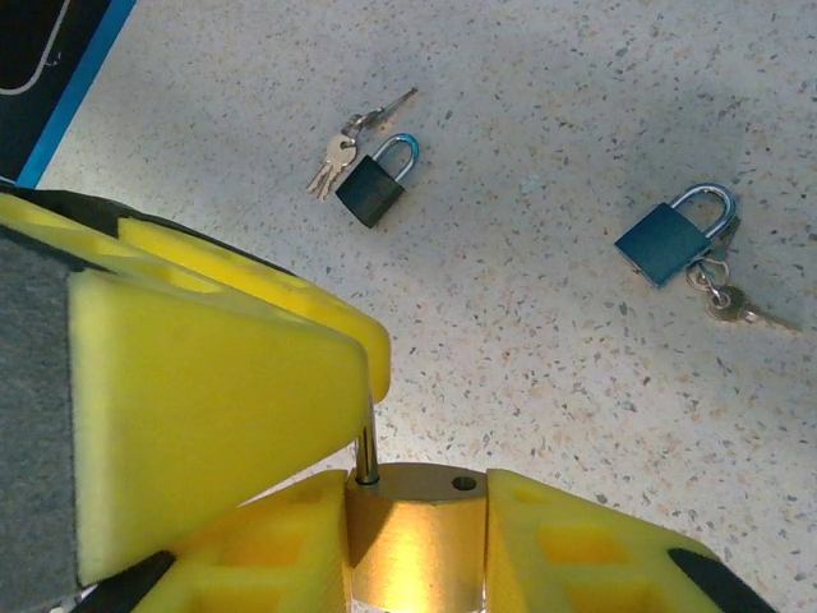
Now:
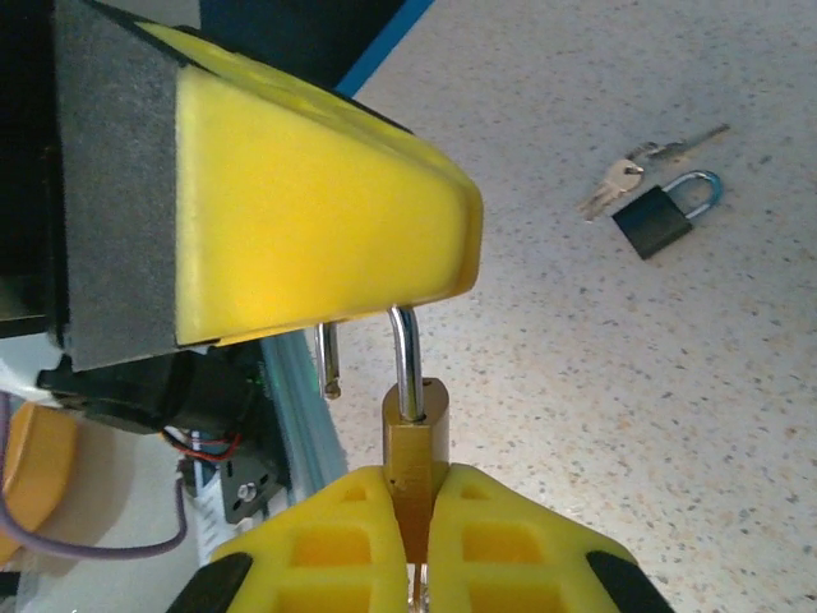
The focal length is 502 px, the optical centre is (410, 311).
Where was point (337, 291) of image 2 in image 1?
moved
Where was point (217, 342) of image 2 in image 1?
moved
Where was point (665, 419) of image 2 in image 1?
[415, 373]
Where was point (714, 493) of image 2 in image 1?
[462, 428]
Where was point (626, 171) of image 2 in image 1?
[342, 146]
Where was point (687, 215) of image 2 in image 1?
[396, 178]
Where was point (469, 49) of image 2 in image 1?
[185, 42]
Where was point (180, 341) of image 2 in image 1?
moved
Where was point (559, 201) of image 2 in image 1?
[293, 186]
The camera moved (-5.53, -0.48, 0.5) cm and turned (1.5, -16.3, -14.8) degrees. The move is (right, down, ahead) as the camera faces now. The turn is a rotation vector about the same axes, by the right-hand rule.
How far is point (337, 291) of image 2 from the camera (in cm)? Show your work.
Match in image 1: it moved, so can't triangulate
Estimated depth ≈ 6.5 cm
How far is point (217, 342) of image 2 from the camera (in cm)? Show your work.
Match in image 1: it moved, so can't triangulate
Estimated depth ≈ 6.7 cm
